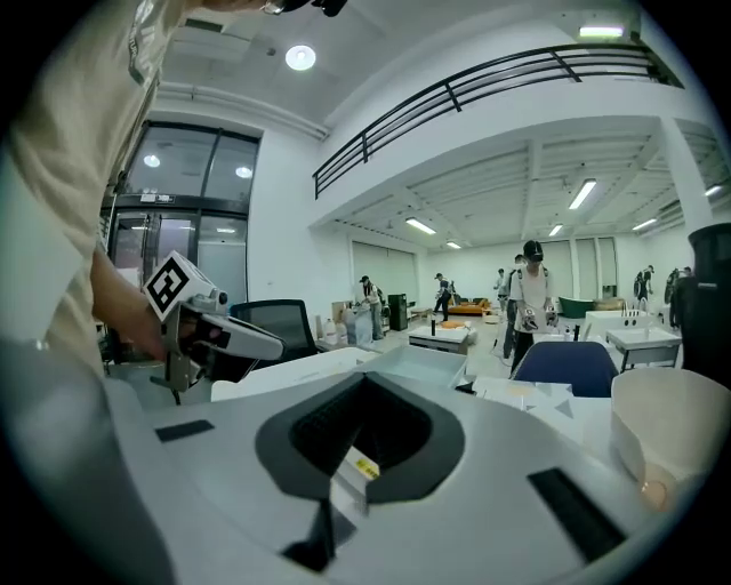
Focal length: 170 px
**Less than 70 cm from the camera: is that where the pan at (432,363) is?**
Yes.

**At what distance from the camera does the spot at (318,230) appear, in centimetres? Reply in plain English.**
Looking through the camera, the spot at (318,230) is about 351.4 cm away.

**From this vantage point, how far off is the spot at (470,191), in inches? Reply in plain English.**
From where the picture was taken, the spot at (470,191) is about 97.3 in away.

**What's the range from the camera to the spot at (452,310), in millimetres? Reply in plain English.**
From the viewpoint of this photo, the spot at (452,310) is 5567 mm away.

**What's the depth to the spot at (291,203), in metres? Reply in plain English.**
The range from the camera to the spot at (291,203) is 3.105 m.

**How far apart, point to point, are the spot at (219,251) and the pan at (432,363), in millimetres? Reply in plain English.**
The Euclidean distance from the spot at (219,251) to the pan at (432,363) measures 3535 mm.

